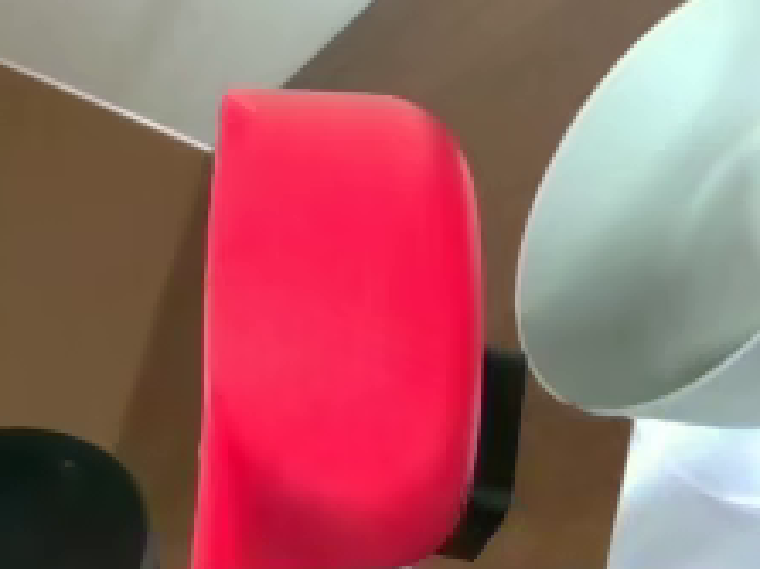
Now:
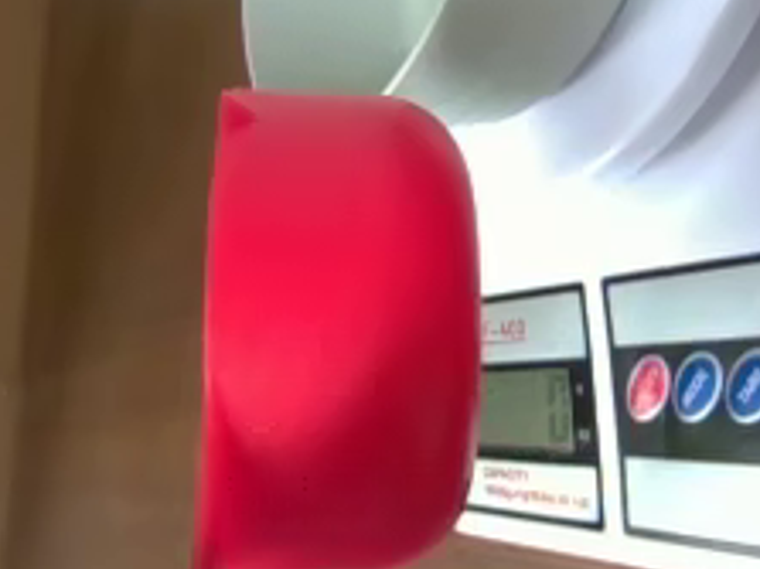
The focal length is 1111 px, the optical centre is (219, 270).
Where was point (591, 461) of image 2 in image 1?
out of view
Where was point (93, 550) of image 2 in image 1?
out of view
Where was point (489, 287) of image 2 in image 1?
out of view
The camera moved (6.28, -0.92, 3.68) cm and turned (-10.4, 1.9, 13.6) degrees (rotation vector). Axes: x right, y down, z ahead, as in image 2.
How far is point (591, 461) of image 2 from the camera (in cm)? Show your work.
In image 1: out of view, so can't triangulate
Estimated depth ≈ 24.8 cm
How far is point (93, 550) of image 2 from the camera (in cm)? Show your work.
In image 1: out of view, so can't triangulate
Estimated depth ≈ 70.8 cm
